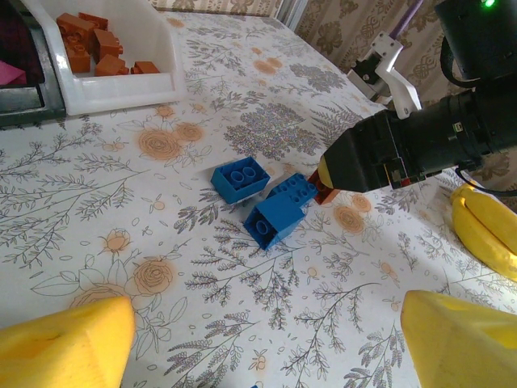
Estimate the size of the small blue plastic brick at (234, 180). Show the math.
Physical size ≈ 5.2 cm
Edge pixels: (216, 189), (263, 169)
Apparent size = √((263 − 216)² + (189 − 169)²) = 51 px
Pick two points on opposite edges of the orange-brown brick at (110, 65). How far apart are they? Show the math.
Physical size ≈ 2.6 cm
Edge pixels: (97, 65), (124, 65)
Apparent size = 124 − 97 = 27 px
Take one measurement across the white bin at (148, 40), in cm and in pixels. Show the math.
Physical size ≈ 11.7 cm
Edge pixels: (52, 57), (176, 39)
Apparent size = √((176 − 52)² + (57 − 39)²) = 125 px
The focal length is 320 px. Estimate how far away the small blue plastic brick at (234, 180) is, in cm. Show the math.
Distance = focal length × physical size ÷ apparent size = 320 × 5.2 ÷ 51 = 32.6 cm
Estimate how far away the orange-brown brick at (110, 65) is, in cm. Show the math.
Distance = focal length × physical size ÷ apparent size = 320 × 2.6 ÷ 27 = 30.8 cm
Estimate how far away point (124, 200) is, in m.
0.261
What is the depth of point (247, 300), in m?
0.246
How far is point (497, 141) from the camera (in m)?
0.228
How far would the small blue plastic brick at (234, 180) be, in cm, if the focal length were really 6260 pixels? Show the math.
Distance = focal length × physical size ÷ apparent size = 6260 × 5.2 ÷ 51 = 638.3 cm
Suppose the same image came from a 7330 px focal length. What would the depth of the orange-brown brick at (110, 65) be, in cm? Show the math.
Distance = focal length × physical size ÷ apparent size = 7330 × 2.6 ÷ 27 = 705.9 cm
